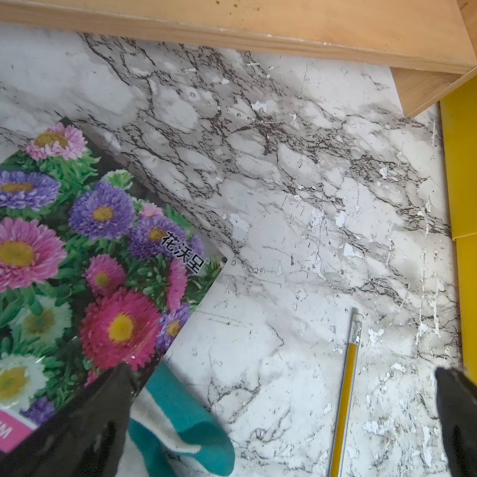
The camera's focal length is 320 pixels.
[request] In this camera frame, is the marble near (278, 146) above or below where the gripper is pointing, i.e. should it move up or down?
[reply] up
[request] Would moving the gripper 0.85 in in its pointing direction leave it still before the flower seed packet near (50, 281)?
[reply] Yes.
[request] How far must the fingertips go to be at the gold pencil? (Unit: inches)
[reply] 6
[request] The flower seed packet is to the right of the end effector, true?
[reply] No.
